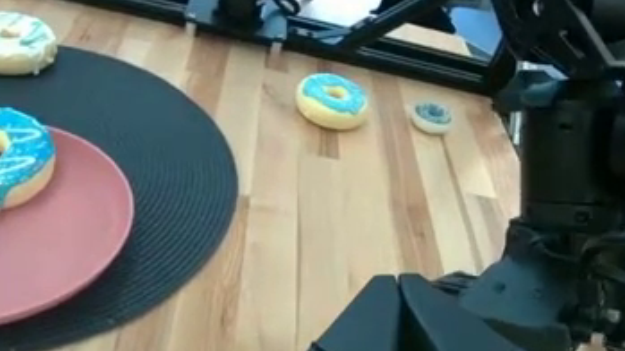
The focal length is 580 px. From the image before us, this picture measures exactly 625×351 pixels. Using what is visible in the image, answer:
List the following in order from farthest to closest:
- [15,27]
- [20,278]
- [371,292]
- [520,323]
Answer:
[15,27] → [20,278] → [520,323] → [371,292]

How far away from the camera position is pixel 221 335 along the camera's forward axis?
410mm

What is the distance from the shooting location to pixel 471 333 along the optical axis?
76mm

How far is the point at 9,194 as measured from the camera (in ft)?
1.401

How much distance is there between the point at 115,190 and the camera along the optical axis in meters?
0.456

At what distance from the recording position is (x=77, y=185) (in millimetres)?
465

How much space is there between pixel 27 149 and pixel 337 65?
1.413 ft

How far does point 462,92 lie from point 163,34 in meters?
0.404

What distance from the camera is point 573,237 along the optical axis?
0.272 meters

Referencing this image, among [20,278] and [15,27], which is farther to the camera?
[15,27]

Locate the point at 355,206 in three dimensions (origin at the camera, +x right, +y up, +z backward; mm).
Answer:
(42, -30, -556)

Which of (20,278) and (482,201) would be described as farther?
(482,201)

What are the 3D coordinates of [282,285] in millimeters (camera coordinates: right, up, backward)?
(-23, -88, -460)

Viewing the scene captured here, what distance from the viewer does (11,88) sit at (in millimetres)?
565

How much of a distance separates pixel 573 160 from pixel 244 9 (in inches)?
21.92

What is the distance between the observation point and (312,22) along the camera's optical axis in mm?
802

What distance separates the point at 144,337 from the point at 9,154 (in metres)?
0.169

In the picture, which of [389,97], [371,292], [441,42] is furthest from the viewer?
[441,42]

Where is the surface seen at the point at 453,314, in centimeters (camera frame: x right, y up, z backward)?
(2.1, -2.1, -8.4)

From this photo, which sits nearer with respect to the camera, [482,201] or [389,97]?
[482,201]

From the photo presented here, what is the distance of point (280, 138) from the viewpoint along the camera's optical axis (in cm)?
61.3

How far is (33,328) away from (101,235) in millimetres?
82

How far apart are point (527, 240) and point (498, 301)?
0.046 metres
